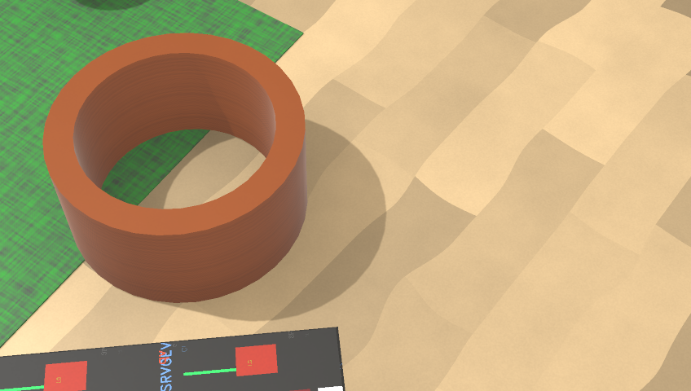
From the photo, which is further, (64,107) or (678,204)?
(678,204)

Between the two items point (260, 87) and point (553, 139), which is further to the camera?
point (553, 139)

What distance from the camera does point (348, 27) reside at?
473mm

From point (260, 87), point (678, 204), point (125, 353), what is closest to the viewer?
point (125, 353)

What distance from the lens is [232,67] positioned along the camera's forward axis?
0.39 metres

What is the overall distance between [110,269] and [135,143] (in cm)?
7.1

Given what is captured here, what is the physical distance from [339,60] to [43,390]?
220mm

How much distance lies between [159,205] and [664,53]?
24.5 centimetres

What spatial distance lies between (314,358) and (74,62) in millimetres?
220

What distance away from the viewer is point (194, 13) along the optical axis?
0.48 meters

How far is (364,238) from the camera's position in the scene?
0.40m

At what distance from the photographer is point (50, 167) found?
361mm

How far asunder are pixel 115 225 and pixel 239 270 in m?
0.05

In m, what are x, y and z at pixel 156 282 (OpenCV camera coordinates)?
(-0.071, 0.033, 0.372)

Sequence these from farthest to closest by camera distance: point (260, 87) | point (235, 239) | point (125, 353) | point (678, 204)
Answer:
point (678, 204) > point (260, 87) > point (235, 239) > point (125, 353)

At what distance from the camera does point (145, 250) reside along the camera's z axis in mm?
354

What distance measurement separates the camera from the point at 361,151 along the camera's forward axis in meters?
0.43

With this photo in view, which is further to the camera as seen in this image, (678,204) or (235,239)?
(678,204)

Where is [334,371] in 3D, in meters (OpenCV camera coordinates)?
(-0.003, 0.054, 0.304)

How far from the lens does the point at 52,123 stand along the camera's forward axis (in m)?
0.37

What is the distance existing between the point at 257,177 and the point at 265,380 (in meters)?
0.09

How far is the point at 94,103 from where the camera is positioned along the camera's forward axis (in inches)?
15.26

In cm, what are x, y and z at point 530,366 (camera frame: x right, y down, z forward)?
(7.0, 6.4, 37.1)
